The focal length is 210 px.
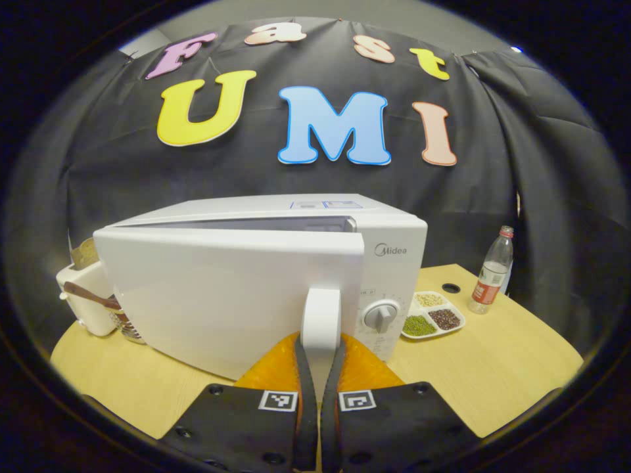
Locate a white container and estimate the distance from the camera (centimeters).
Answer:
(436,321), 35.8 centimeters

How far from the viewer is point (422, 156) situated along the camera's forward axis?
613mm

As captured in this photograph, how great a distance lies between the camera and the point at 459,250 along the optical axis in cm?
68.7

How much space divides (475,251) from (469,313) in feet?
1.539

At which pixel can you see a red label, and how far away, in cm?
(485, 294), 34.1 cm

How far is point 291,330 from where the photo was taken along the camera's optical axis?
147 millimetres

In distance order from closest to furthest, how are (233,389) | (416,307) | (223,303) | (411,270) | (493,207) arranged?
(233,389) < (223,303) < (411,270) < (416,307) < (493,207)

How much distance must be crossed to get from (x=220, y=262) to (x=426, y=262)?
2.377 ft

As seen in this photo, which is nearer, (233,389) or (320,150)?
(233,389)

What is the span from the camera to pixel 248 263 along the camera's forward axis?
0.133 m

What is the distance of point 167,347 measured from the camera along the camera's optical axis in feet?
0.645

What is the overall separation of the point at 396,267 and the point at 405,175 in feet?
1.770

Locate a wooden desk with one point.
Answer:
(509,355)

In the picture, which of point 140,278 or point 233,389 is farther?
point 140,278

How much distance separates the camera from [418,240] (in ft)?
0.630

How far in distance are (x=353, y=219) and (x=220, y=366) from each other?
24.8 centimetres

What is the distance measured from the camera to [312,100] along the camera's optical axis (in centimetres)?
53.2

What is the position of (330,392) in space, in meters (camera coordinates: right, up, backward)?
(0.006, -0.075, -0.065)

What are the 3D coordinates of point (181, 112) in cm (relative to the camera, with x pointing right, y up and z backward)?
(-43.9, 46.2, -46.1)

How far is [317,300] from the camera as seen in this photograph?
0.404 ft
